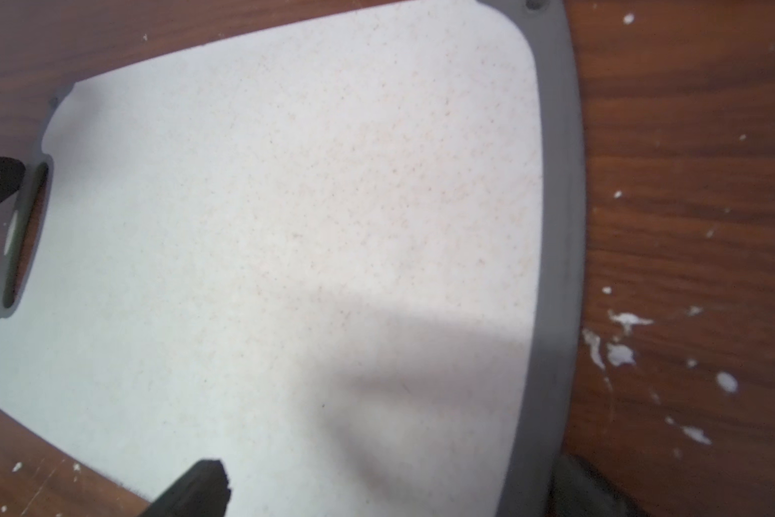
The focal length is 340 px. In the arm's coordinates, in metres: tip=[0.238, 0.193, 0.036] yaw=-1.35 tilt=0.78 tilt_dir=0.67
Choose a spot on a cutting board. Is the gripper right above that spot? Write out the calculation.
Cutting board: pixel (299, 297)
Going straight down, the gripper lands at: (405, 448)
Gap right in the picture ≈ -0.045 m
Gap up in the picture ≈ 0.051 m
Picture right, in the arm's axes = (cos(yaw), sin(yaw)) = (cos(-1.35), sin(-1.35)) = (0.219, -0.976)
Picture up, in the arm's axes = (-sin(yaw), cos(yaw)) = (0.976, 0.219)
Move = gap right × picture right + gap up × picture up = -0.045 × (0.219, -0.976) + 0.051 × (0.976, 0.219) = (0.040, 0.055) m
Goal = tip + move = (0.238, 0.193) + (0.040, 0.055) = (0.278, 0.248) m
Distance to move = √(0.040² + 0.055²) = 0.068 m
Lined up (within 0.02 m)? 0.068 ≥ 0.02, so no
